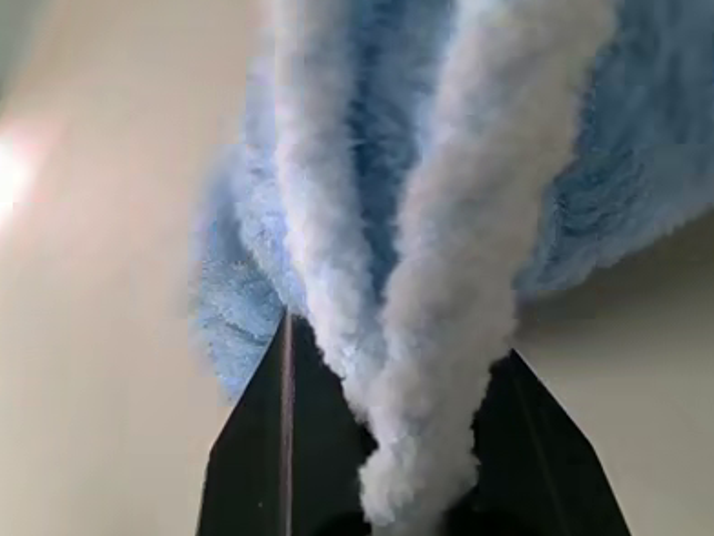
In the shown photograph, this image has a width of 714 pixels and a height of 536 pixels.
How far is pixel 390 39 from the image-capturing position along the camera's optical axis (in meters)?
0.062

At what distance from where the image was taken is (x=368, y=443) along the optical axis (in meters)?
0.063

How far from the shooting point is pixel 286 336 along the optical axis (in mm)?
67

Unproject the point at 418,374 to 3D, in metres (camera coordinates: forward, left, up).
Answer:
(0.061, -0.005, -0.009)

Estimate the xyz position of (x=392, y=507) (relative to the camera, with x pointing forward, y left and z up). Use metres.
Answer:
(0.060, -0.003, -0.019)

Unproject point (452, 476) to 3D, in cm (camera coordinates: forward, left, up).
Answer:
(6.2, -0.8, -1.7)

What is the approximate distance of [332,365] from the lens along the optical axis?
0.066 metres

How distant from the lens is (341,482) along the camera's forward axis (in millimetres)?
60

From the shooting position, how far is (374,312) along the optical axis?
6.4 cm

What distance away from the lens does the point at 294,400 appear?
6.4 centimetres

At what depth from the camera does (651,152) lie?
0.252ft

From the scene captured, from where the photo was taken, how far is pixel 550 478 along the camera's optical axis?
0.064 metres
